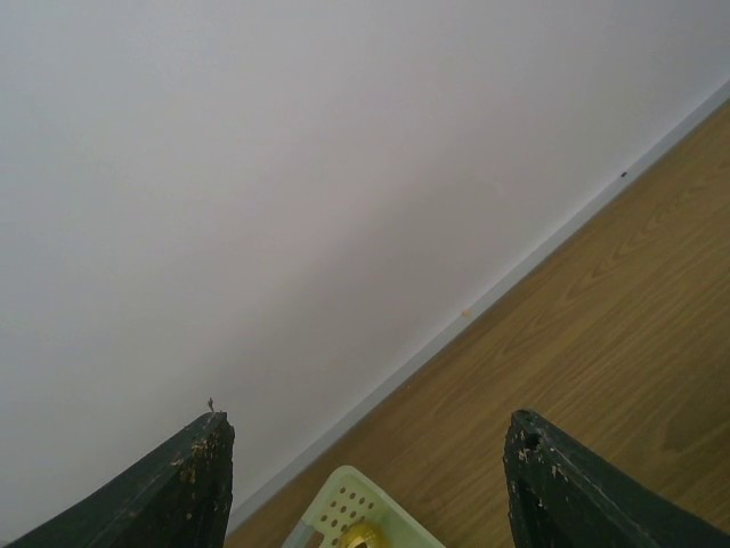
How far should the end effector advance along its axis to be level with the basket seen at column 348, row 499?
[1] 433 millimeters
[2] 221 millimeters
[2] 221 millimeters
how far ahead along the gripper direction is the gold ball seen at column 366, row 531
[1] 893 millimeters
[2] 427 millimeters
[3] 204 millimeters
[3] 204 millimeters
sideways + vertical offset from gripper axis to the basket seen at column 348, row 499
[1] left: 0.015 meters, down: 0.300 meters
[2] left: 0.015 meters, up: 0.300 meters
[1] left: 0.015 meters, down: 0.300 meters
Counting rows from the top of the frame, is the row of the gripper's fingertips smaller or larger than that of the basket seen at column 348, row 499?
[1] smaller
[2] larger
[1] smaller
